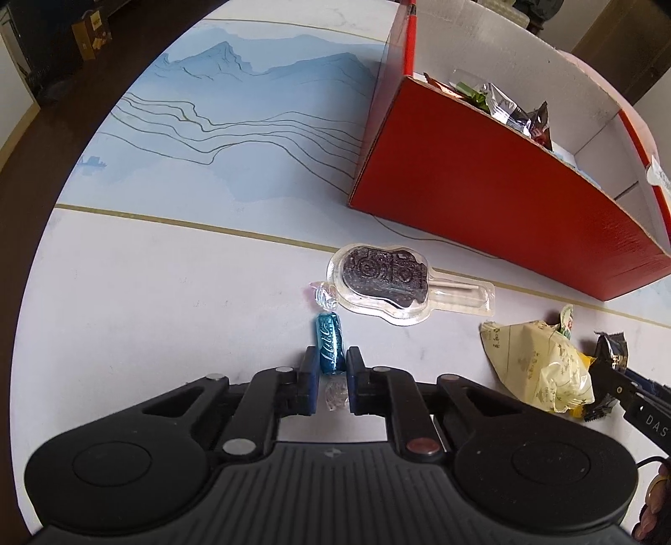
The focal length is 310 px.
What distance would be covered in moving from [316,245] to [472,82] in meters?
0.262

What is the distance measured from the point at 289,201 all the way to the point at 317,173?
0.103 ft

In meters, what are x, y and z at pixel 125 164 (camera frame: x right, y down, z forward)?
(-0.156, -0.086, 0.189)

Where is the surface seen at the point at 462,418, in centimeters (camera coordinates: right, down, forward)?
(3.4, 3.6, 7.0)

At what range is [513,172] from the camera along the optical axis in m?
0.131

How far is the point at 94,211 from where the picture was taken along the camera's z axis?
17.3cm

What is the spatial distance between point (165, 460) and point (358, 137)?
0.240 meters

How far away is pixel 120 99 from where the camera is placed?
0.683ft

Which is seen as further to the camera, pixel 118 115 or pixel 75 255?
pixel 118 115

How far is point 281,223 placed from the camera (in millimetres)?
194

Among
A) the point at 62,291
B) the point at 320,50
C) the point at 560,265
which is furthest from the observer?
the point at 320,50

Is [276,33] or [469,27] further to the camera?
[276,33]

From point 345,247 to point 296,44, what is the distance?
245 millimetres

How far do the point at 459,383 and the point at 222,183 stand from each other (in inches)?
7.26

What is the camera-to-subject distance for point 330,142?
0.223 meters

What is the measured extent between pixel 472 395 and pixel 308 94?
257 mm

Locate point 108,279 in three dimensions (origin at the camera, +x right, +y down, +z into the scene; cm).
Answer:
(-14.1, 0.0, 16.2)

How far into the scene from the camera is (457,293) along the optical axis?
200mm

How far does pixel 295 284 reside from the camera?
18.3cm

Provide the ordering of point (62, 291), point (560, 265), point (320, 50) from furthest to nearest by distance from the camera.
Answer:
point (320, 50), point (560, 265), point (62, 291)

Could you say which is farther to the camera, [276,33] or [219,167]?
[276,33]

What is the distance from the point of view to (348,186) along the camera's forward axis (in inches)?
8.34

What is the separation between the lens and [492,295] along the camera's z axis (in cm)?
20.5
